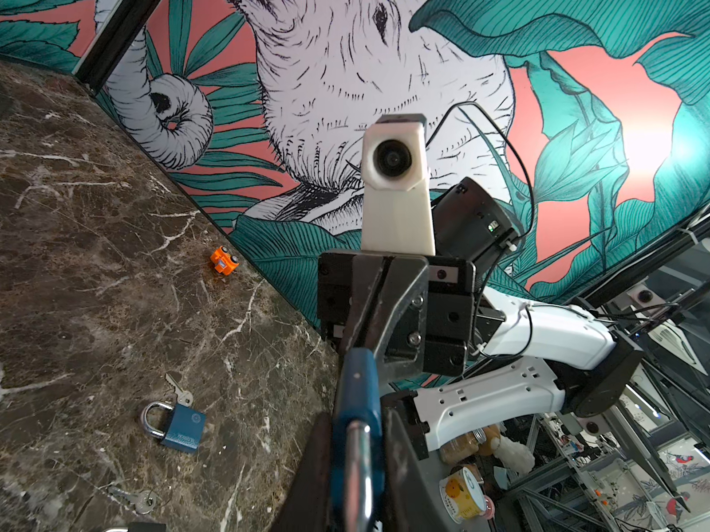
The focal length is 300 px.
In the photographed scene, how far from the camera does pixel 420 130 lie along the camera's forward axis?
0.514 feet

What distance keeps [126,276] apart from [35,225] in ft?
0.314

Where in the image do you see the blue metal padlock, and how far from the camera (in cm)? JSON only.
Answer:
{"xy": [357, 400], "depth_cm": 8.5}

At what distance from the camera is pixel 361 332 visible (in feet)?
0.429

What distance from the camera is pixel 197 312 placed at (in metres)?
0.432

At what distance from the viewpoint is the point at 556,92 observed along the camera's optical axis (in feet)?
1.797

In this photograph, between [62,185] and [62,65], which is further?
[62,65]

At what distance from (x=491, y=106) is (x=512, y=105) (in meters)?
0.039

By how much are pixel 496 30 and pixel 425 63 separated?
0.131 meters

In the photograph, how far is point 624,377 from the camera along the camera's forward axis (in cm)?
35.4

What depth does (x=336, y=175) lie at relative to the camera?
0.628 meters

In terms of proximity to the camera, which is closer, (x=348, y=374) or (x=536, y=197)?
(x=348, y=374)

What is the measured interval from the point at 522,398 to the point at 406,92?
51.8cm

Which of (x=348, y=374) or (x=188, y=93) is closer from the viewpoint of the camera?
(x=348, y=374)

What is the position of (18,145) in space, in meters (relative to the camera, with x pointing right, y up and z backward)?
(-0.414, 0.139, -0.364)

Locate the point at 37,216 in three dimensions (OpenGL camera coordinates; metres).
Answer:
(-0.354, 0.052, -0.333)

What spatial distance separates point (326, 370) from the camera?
1.959 feet

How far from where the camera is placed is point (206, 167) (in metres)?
0.637
